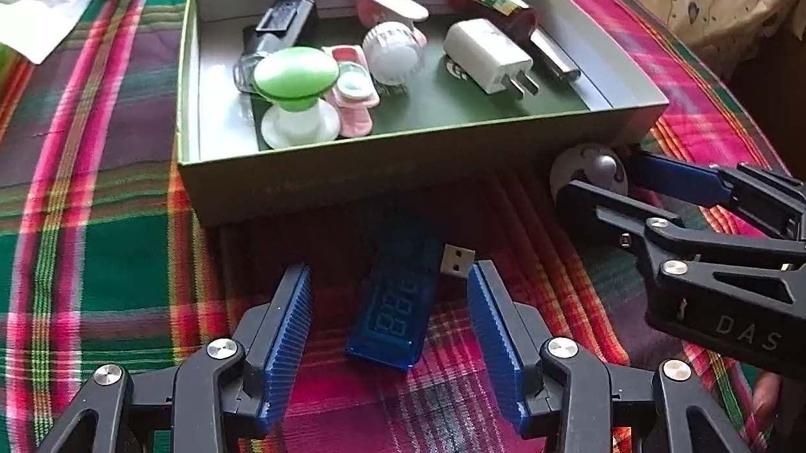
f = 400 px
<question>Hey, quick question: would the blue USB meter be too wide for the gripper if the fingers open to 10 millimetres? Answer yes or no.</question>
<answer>Yes.</answer>
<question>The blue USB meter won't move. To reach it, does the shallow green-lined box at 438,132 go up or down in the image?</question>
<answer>down</answer>
